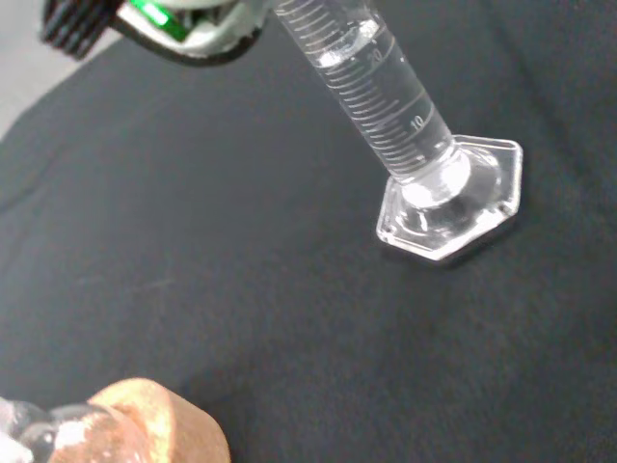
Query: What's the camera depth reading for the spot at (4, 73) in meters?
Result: Roughly 1.230 m from the viewpoint.
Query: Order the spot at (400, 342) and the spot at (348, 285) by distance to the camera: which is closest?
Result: The spot at (400, 342) is nearer.
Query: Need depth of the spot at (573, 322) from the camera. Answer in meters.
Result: About 0.173 m from the camera.
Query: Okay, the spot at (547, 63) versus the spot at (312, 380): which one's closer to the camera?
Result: That's the spot at (312, 380).
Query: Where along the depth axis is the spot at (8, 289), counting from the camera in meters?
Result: Close to 0.464 m.
